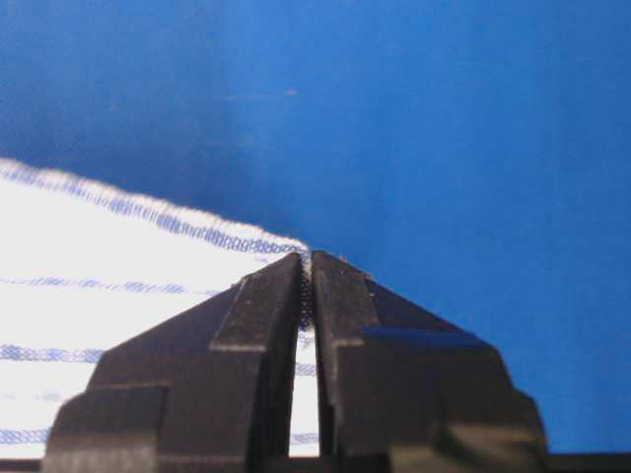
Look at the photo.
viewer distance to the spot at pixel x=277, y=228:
24.6 centimetres.
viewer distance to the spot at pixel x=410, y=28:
26.4 centimetres.
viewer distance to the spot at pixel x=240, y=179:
24.4 centimetres.
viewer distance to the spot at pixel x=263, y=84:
24.8 centimetres.
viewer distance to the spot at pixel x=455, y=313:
26.1 centimetres.
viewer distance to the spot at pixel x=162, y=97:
23.9 centimetres.
